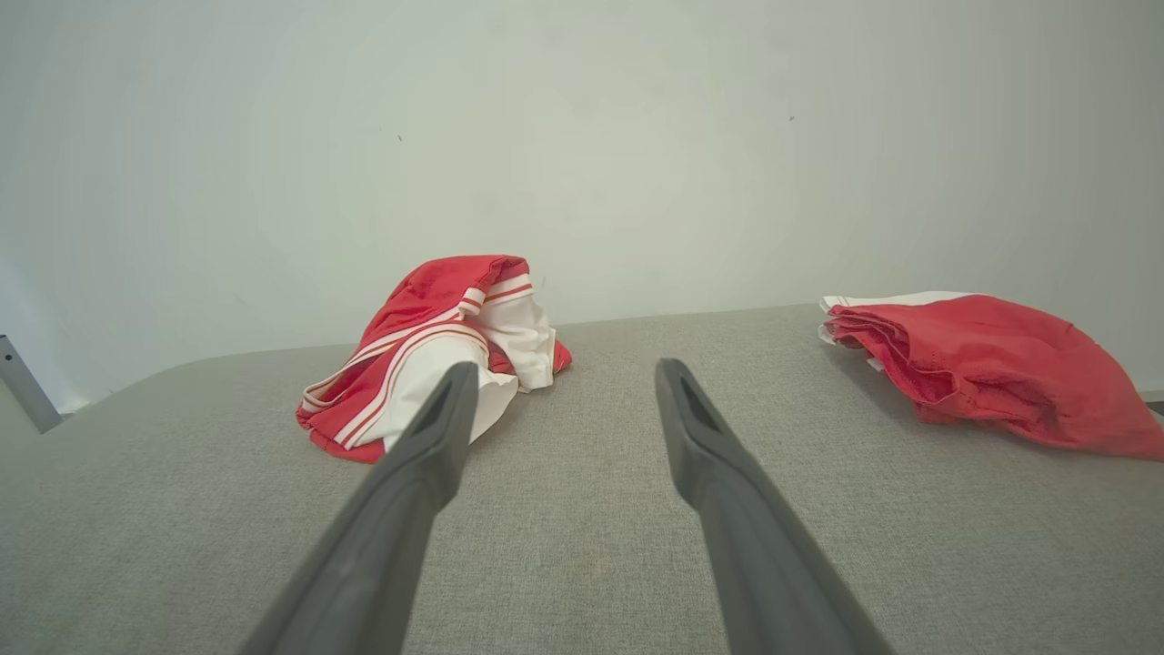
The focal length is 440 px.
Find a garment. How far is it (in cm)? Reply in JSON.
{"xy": [458, 315], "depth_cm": 33.2}
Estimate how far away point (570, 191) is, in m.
0.649
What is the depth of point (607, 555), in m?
0.225
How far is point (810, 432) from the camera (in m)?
0.280
